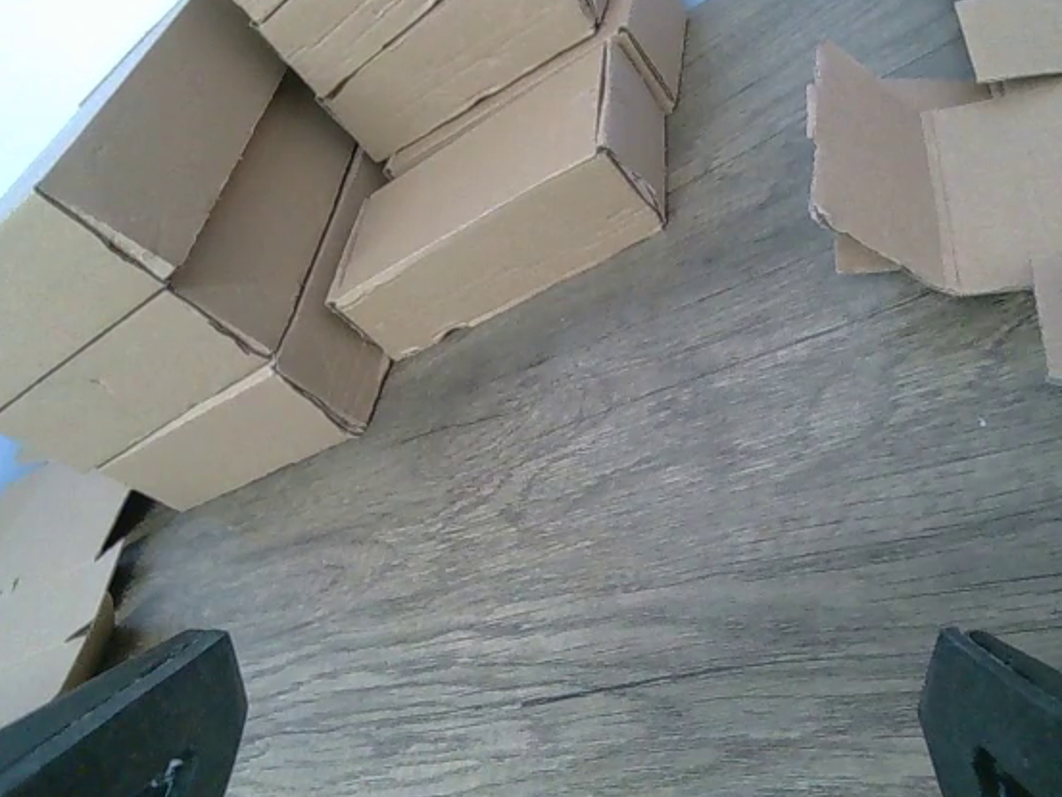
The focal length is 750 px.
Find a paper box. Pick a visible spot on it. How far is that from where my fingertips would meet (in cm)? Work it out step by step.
Where the fingertips would meet: at (582, 675), depth ≈ 9.5 cm
Paper box: at (210, 329), depth ≈ 36.3 cm
Ahead = object depth − fingertip depth = 36.3 − 9.5 = 26.8 cm
Right of the fingertips ≈ -17.7 cm
Down from the fingertips ≈ -7.1 cm
Distance = √(ahead² + right² + down²) = √(26.8² + (-17.7)² + (-7.1)²) = 32.9 cm
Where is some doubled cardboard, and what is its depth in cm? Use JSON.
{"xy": [302, 404], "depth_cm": 39.6}
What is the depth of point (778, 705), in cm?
20.1
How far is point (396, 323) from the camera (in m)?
0.41
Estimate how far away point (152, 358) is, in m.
0.38
